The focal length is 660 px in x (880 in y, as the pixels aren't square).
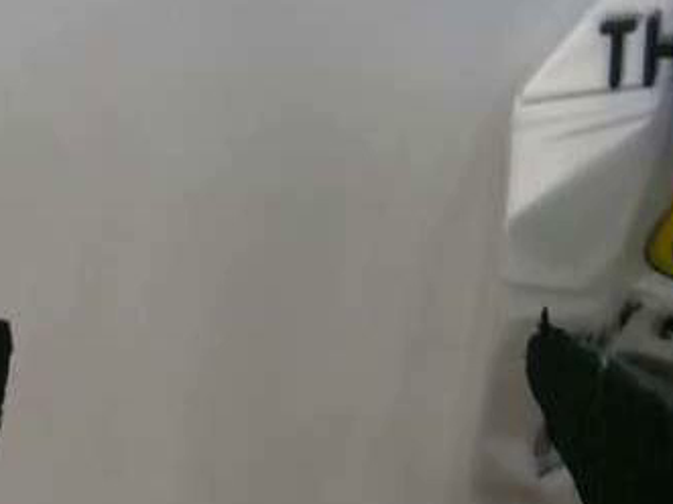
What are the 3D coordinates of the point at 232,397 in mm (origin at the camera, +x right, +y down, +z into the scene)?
(-76, 80, 476)

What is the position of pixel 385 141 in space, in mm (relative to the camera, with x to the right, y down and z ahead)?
(30, -53, 455)

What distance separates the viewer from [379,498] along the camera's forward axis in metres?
0.501

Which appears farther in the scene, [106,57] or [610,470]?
[106,57]

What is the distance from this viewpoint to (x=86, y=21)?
0.423m

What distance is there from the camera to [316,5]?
0.435 metres

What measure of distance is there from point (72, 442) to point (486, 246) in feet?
1.048

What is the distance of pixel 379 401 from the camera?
48.7 centimetres

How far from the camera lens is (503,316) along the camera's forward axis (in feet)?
1.326

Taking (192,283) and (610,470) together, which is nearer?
(610,470)

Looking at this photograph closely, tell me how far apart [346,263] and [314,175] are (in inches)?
2.01

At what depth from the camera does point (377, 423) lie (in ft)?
1.607

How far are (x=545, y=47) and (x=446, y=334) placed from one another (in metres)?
0.150

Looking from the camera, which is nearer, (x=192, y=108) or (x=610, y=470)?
(x=610, y=470)

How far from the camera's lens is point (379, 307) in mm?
474

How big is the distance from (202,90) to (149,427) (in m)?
0.190

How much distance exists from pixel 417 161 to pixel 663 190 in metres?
0.142

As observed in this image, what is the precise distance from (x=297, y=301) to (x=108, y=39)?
184mm

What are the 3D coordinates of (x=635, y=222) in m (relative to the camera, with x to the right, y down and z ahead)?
(0.173, -0.011, 0.431)

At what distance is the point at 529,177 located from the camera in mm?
406

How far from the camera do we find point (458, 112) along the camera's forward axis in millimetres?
455
